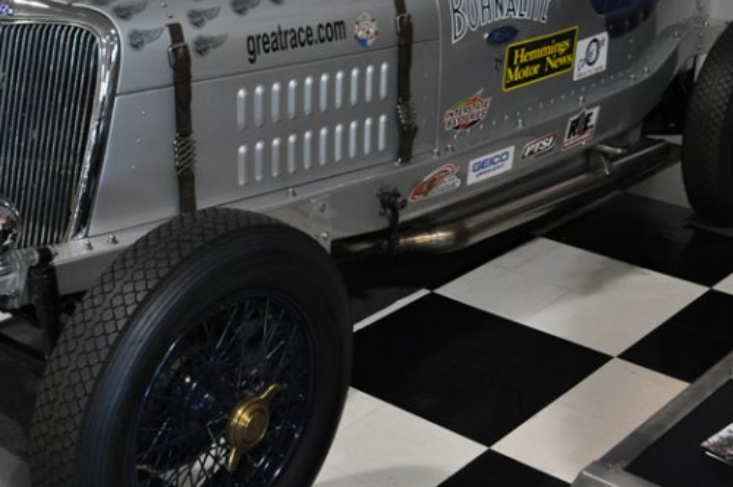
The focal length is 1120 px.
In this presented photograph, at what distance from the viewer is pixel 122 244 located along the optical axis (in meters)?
2.41

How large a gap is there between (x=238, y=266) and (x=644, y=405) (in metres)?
1.29

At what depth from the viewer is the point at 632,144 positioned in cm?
376

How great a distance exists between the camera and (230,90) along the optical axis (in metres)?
2.52

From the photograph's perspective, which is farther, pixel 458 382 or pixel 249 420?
pixel 458 382

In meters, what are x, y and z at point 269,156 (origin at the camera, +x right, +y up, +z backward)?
(-0.23, 0.21, -2.65)

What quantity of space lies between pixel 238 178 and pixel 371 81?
1.46 ft

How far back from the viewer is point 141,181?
7.94ft

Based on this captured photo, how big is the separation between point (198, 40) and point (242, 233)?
65 centimetres

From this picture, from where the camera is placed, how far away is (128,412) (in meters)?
1.85

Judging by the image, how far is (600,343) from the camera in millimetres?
3125

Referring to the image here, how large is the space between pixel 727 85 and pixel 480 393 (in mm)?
1427

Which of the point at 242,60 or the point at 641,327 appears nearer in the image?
the point at 242,60

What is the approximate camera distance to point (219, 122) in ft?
8.27

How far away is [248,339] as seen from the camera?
6.89 ft

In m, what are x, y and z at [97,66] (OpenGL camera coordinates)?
(-0.57, 0.37, -2.34)

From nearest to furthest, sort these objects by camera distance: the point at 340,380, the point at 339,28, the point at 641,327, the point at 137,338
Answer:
the point at 137,338 < the point at 340,380 < the point at 339,28 < the point at 641,327

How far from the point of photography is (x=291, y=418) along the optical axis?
2212 millimetres

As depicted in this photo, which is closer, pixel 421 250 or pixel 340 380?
pixel 340 380

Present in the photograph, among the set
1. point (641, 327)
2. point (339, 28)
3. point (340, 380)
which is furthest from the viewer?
point (641, 327)

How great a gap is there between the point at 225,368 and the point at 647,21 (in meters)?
2.20

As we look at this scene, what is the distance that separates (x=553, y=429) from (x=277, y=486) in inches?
32.0

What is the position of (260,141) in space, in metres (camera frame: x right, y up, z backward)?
(-0.25, 0.24, -2.62)
